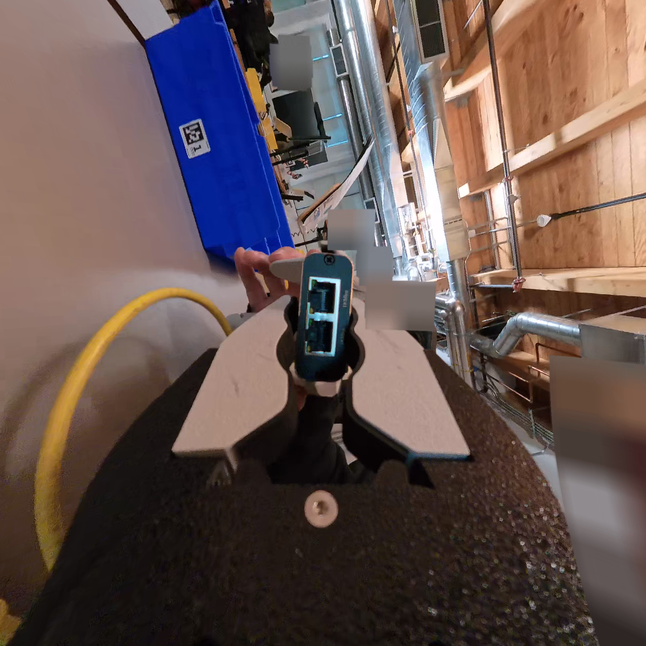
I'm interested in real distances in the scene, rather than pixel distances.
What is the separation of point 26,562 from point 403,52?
4.781 m

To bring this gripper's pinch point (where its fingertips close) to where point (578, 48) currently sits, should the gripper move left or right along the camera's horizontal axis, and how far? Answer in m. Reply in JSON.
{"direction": "right", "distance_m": 2.116}

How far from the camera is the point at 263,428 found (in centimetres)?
6.7

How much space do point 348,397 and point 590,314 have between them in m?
3.631

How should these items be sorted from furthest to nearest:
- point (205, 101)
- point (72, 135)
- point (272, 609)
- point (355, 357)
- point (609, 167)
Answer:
point (609, 167) > point (205, 101) > point (72, 135) > point (355, 357) > point (272, 609)

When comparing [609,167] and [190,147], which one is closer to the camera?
[190,147]

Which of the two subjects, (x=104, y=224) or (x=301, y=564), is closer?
(x=301, y=564)

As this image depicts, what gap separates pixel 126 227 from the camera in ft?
0.674

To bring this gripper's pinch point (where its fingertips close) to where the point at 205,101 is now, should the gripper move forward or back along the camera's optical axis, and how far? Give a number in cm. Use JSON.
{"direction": "forward", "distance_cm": 18.8}

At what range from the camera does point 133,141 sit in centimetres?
24.9

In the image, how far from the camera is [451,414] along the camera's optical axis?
0.071 metres

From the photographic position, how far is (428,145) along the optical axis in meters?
3.356

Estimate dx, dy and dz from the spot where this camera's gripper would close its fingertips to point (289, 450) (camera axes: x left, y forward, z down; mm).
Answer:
(35, 148, 148)

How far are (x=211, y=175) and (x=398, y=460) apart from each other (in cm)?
38.3

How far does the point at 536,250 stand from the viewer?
3.148 meters

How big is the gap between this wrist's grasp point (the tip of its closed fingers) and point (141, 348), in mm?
134

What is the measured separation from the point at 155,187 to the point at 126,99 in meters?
0.082

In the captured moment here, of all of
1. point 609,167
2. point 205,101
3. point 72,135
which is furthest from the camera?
point 609,167

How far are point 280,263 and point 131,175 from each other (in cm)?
16.7

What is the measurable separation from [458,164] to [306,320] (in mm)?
4736

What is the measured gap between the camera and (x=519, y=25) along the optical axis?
2543 millimetres

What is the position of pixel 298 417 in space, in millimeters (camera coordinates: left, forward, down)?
(27, 301, 104)

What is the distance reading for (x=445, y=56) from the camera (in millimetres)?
2917

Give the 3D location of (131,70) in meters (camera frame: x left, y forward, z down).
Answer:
(0.199, 0.282, -0.262)

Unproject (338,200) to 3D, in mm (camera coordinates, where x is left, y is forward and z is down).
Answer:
(-75, 1295, -588)

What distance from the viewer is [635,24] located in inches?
74.00

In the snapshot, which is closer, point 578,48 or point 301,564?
point 301,564
